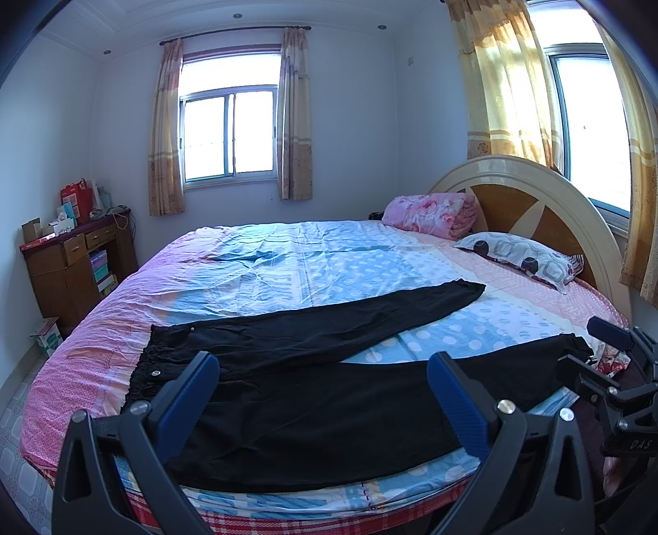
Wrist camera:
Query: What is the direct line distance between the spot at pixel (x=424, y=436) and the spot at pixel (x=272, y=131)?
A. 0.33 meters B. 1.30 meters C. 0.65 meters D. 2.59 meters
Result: D
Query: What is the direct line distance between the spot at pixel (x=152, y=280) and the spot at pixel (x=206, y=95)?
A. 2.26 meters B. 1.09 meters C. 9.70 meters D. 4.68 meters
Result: A
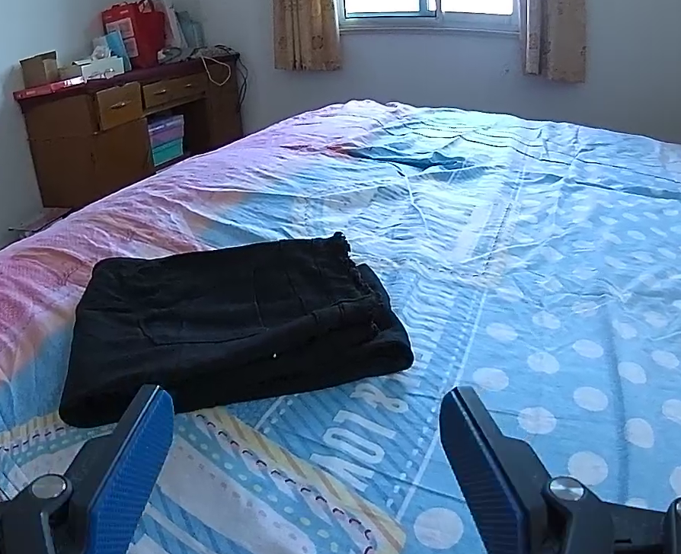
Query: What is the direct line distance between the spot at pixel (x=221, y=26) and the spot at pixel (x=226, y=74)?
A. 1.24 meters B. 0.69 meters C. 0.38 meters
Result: C
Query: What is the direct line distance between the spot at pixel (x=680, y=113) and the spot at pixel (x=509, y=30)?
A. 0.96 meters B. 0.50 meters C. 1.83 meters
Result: A
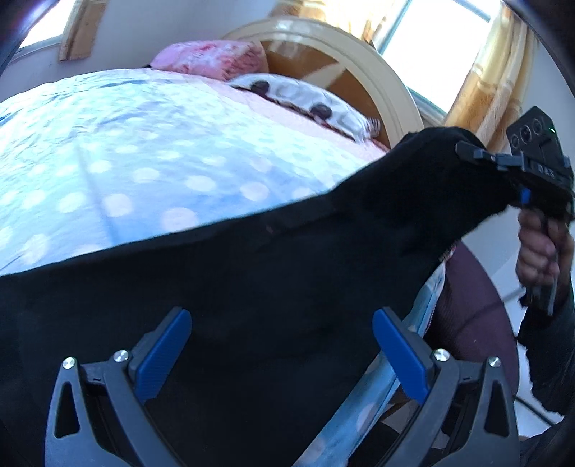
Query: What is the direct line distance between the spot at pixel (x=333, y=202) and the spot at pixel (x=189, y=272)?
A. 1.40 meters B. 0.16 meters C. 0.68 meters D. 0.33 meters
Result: B
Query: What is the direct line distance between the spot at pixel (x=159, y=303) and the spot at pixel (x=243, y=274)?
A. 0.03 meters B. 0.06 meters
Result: B
